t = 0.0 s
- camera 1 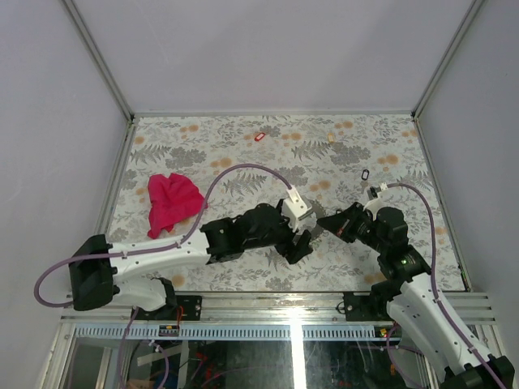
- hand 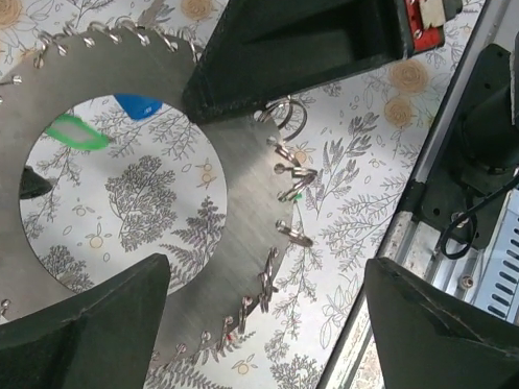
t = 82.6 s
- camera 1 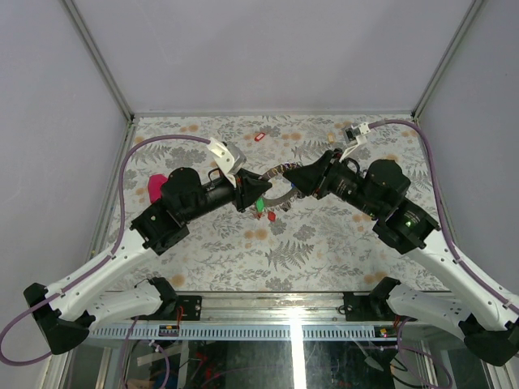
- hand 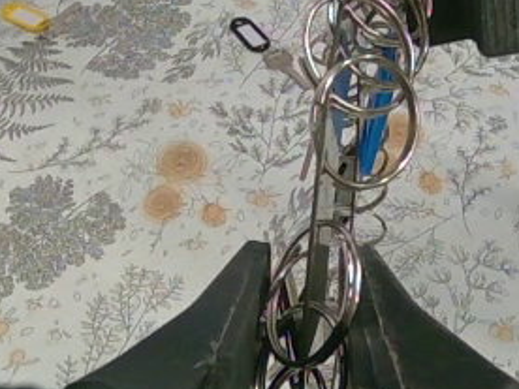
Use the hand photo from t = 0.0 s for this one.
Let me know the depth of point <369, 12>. 0.14 m
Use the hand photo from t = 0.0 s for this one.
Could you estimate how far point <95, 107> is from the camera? 0.33 m
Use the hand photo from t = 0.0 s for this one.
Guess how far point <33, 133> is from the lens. 0.16 m
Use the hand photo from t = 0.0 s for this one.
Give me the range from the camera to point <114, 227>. 0.31 m
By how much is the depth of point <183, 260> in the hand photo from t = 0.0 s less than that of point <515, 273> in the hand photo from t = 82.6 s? 0.22 m
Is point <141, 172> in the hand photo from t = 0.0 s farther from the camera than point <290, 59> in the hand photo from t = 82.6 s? No
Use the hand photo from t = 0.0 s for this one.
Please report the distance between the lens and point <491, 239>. 0.35 m
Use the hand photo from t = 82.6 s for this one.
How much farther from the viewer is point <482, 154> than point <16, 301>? 0.09 m
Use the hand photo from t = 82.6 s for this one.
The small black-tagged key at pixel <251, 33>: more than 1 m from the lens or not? No
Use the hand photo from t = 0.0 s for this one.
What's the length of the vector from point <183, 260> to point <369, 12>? 0.23 m
